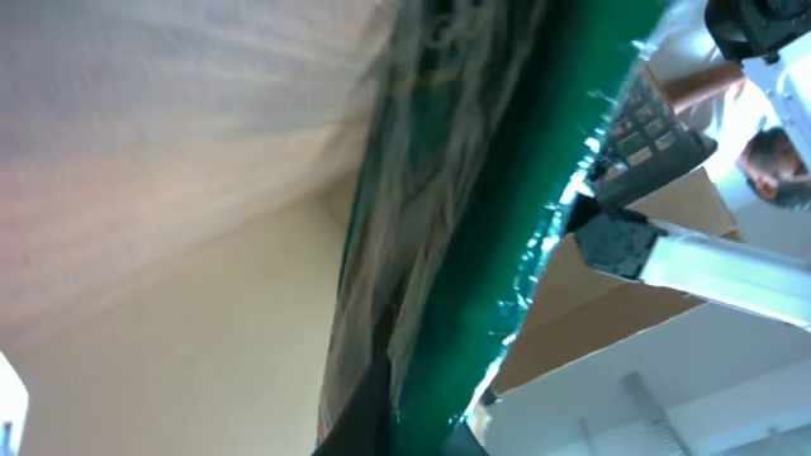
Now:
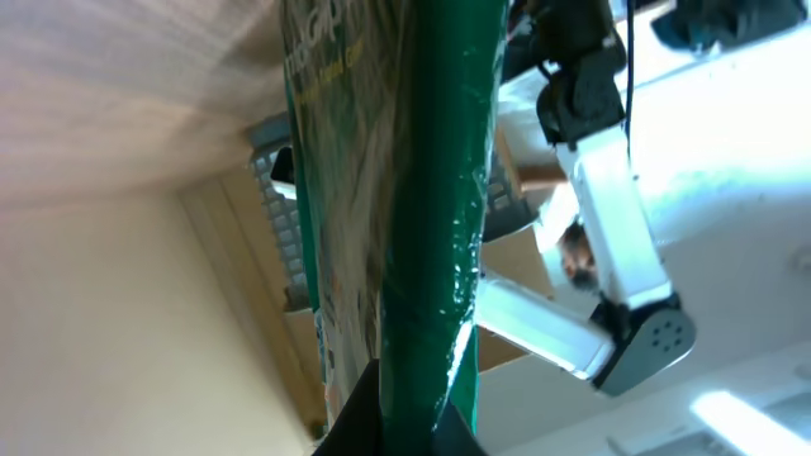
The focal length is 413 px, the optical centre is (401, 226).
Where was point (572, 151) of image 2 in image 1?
[771, 63]
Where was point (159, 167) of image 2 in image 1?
[309, 181]
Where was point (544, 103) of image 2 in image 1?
[719, 9]
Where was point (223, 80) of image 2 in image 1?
[360, 96]
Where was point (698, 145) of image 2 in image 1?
out of view
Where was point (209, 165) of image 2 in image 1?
[346, 166]
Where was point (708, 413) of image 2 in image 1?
out of view
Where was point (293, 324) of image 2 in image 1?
hidden
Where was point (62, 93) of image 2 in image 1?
[244, 149]
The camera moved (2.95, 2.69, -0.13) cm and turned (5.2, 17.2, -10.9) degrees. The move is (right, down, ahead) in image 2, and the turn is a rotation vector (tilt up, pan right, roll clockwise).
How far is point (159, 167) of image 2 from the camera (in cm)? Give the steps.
Same point in image 1: (309, 181)
Lens distortion: small
Corrected for the turn = (309, 181) rotated by (-5.2, -17.2, 10.9) degrees = (175, 184)
Disparity in y = 184 - 167 = 17 px
Pixels from centre = 184 - 226 = -42 px
Depth = (focal length · move down - pixels from centre · move ahead) / disparity = (413 · 2.69 - (-42) · (-0.13)) / 17 = (1110.97 - 5.46) / 17 = 1105.51 / 17 = 65.0 cm
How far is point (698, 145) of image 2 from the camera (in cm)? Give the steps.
Same point in image 1: out of view, so can't triangulate
Depth ≈ 269.7 cm
